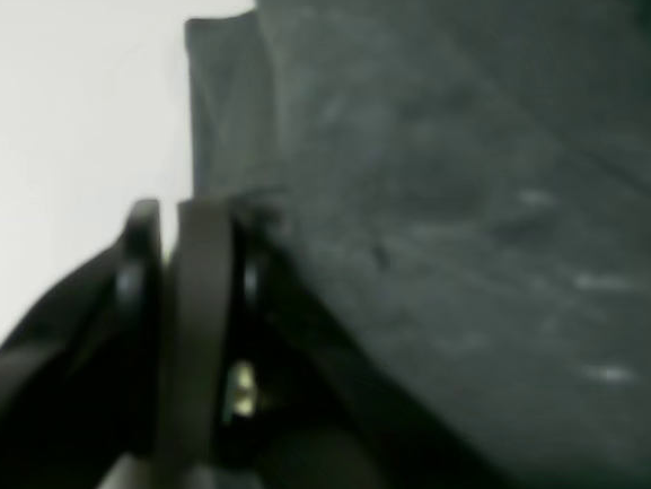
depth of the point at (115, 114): 0.154 meters
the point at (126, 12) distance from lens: 0.162 meters
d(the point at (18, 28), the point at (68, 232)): 0.060 meters
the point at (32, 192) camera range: 0.144 meters
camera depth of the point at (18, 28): 0.155 meters
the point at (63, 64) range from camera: 0.155 meters
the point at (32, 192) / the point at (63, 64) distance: 0.036 meters
